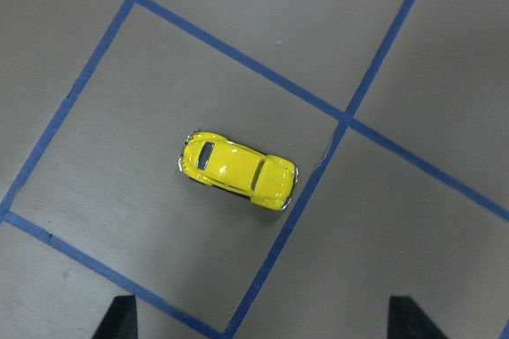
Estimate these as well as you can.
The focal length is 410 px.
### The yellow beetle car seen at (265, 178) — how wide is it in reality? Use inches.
It's about 1.7 in across.

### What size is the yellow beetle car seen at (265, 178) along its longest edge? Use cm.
I make the yellow beetle car seen at (265, 178) about 10.6 cm.

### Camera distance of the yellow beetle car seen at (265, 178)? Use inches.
The camera is 14.3 in from the yellow beetle car seen at (265, 178).

